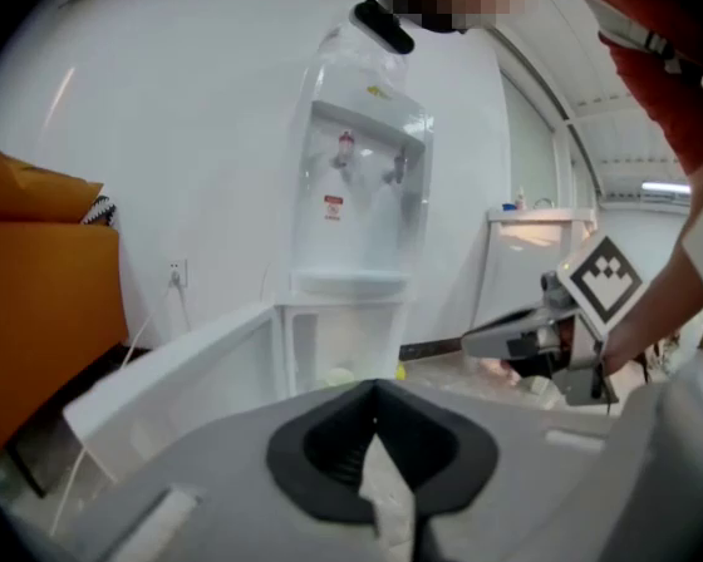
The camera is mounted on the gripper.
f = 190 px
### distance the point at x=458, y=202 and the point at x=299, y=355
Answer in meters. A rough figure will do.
0.99

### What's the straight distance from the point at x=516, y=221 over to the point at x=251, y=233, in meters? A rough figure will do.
1.22

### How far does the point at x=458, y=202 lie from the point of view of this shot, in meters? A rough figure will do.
0.85

